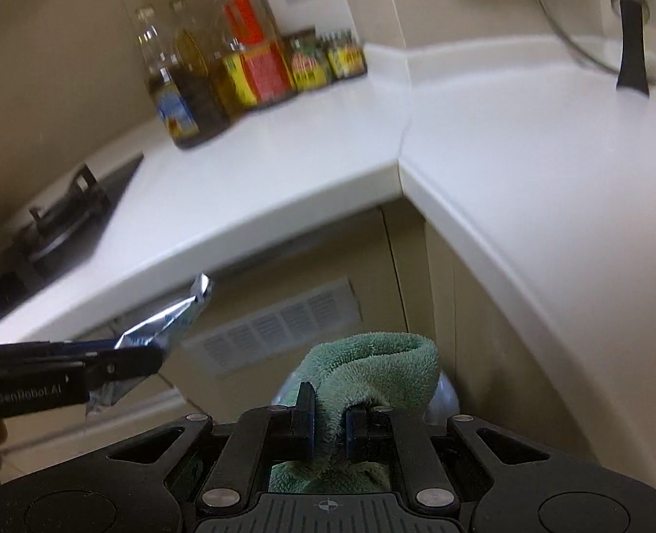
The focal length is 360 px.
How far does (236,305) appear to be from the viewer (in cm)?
42.5

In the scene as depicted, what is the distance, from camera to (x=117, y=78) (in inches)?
26.76

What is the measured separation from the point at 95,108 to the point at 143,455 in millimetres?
931

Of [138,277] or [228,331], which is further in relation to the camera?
[228,331]

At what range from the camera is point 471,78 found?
1.612 feet

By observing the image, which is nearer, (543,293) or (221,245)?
(543,293)

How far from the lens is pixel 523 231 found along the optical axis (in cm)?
22.4

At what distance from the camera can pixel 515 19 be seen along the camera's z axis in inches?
17.83

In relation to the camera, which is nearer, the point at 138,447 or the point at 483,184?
the point at 138,447

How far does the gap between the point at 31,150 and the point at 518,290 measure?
3.520 ft

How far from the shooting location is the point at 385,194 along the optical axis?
14.05 inches

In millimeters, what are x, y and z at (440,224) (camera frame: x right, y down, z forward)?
(91, -35, 289)

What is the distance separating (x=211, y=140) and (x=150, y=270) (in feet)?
1.11

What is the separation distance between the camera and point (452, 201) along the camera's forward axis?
0.27 meters

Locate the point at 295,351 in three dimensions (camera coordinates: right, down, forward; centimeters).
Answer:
(-4.5, 11.6, 49.7)

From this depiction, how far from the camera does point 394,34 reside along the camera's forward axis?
479mm

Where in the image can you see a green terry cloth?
[377,363]

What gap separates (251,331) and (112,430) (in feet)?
1.13
